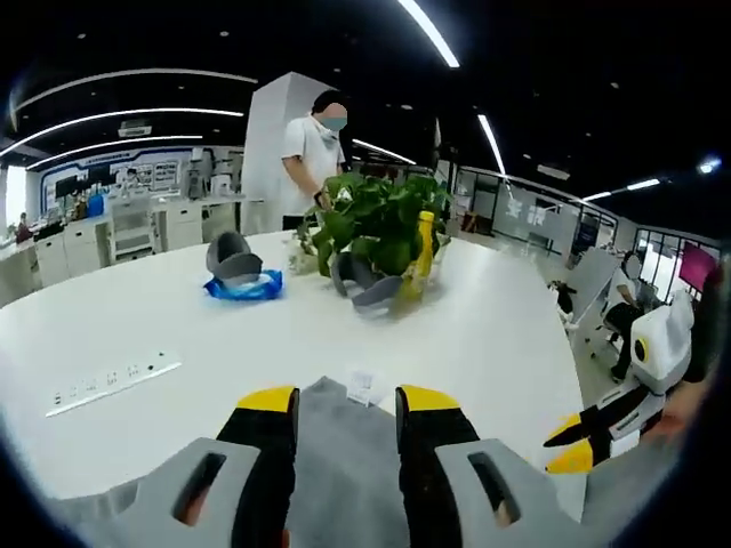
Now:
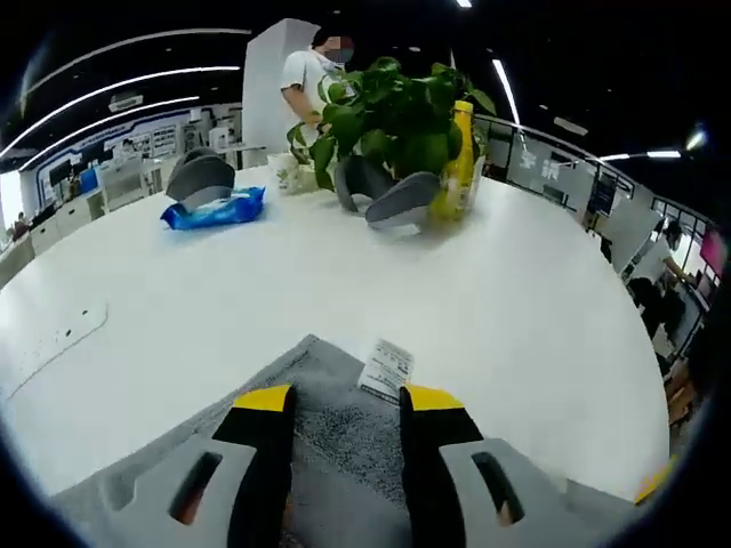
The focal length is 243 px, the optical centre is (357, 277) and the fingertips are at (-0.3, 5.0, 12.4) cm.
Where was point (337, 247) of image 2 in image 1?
[335, 323]
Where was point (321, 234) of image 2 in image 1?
[324, 313]
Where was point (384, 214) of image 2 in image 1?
[365, 302]
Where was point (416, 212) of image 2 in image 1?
[386, 301]
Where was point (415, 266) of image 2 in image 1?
[388, 335]
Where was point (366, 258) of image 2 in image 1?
[353, 332]
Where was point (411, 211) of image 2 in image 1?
[383, 301]
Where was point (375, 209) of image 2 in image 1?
[358, 299]
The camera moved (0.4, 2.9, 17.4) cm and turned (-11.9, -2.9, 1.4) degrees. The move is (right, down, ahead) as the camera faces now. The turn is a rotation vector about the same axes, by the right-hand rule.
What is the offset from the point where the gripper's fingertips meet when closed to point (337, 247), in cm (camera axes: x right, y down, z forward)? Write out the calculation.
Same point in image 1: (335, 323)
Lens distortion: too large to triangulate
Estimated depth ≈ 27.2 cm
Right of the camera = (x - centre x) × depth / focal length = (337 - 357) × 27.2 / 243 = -2.2 cm
Down from the camera = (y - centre y) × depth / focal length = (247 - 277) × 27.2 / 243 = -3.4 cm
From the fingertips = (right, down, depth) - fingertips = (-2.2, -3.4, 27.2) - (-0.3, 5.0, 12.4) = (-1.9, -8.4, 14.8) cm
Between the fingers? no
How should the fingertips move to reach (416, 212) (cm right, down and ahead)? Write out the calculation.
Same point in image 1: (386, 301)
Lens distortion: too large to triangulate
Estimated depth ≈ 30.3 cm
Right of the camera ≈ 7.7 cm
Down from the camera ≈ -8.5 cm
From the fingertips = (right, down, depth) - fingertips = (7.7, -8.5, 30.3) - (-0.3, 5.0, 12.4) = (8.0, -13.5, 17.9) cm
Between the fingers? no
